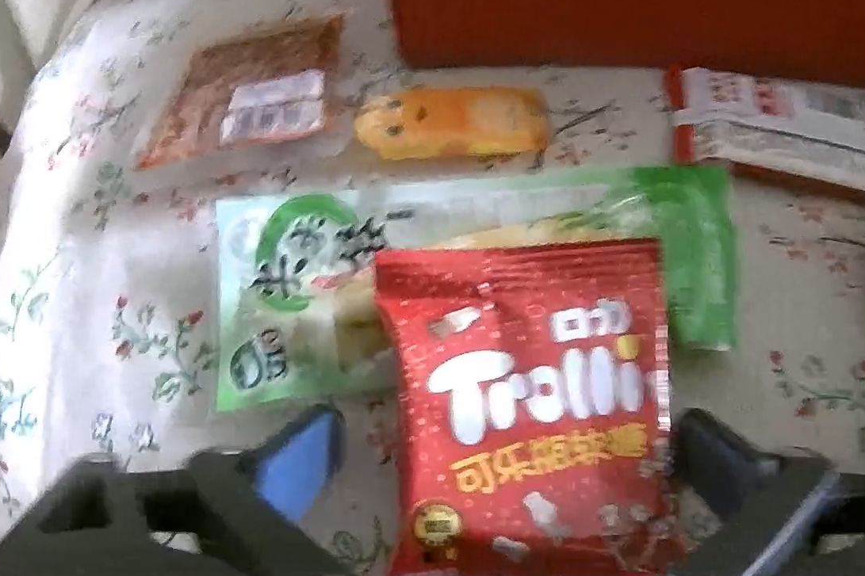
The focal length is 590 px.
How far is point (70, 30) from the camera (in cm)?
30.2
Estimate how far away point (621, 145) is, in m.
0.206
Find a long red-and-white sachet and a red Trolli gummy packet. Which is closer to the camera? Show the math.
Long red-and-white sachet: pixel (804, 127), depth: about 20.2 cm
Red Trolli gummy packet: pixel (530, 404), depth: about 13.5 cm
Compare the depths: 13.5 < 20.2
Closer to the camera: red Trolli gummy packet
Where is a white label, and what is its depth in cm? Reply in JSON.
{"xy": [249, 91], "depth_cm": 20.2}
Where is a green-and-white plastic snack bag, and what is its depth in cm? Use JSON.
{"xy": [317, 311], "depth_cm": 16.0}
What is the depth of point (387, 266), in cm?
14.6
